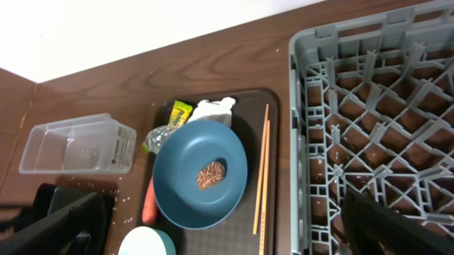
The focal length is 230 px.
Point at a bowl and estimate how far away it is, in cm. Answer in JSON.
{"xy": [203, 142], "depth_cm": 48.8}
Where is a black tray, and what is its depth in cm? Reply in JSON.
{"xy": [228, 239], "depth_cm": 41.2}
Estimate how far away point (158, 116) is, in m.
0.575
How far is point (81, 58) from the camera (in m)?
0.743
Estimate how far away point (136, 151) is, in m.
0.577
